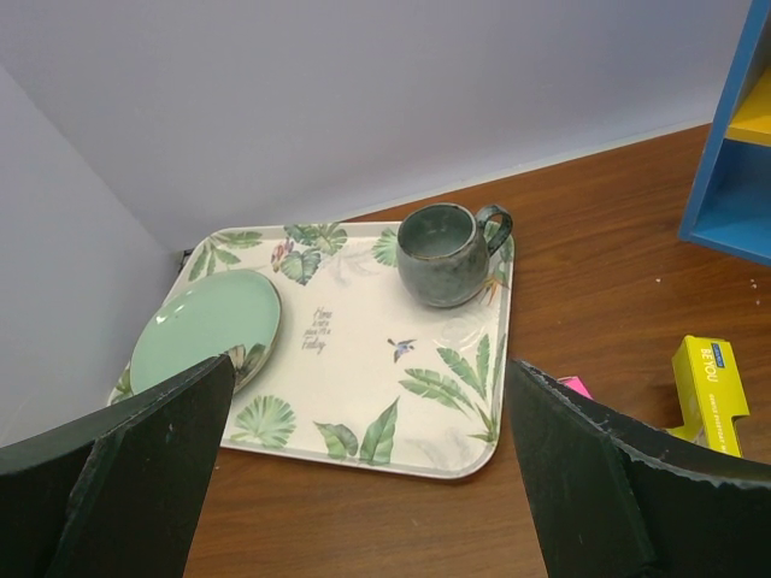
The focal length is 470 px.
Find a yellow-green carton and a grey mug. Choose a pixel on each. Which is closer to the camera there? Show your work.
Yellow-green carton: pixel (711, 391), depth ≈ 33.1 cm
Grey mug: pixel (440, 267), depth ≈ 45.1 cm
Compare the depths: 33.1 < 45.1
Answer: yellow-green carton
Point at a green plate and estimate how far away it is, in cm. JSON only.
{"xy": [229, 312], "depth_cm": 58.0}
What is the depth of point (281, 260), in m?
0.630
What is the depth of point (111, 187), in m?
0.627
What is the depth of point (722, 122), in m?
0.391
